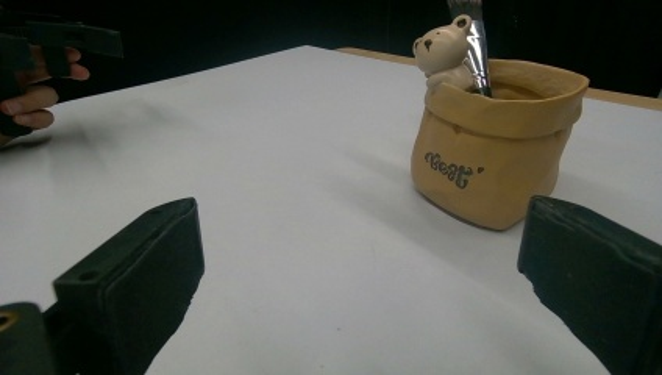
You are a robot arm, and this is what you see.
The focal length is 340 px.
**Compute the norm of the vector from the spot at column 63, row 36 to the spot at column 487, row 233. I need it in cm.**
40.3 cm

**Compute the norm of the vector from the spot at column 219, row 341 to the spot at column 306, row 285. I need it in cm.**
4.7 cm

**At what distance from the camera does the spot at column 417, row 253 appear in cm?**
18.4 cm

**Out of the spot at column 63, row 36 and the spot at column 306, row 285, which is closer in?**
the spot at column 306, row 285

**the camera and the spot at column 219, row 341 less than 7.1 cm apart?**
no

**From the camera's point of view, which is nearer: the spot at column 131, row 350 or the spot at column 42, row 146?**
the spot at column 131, row 350

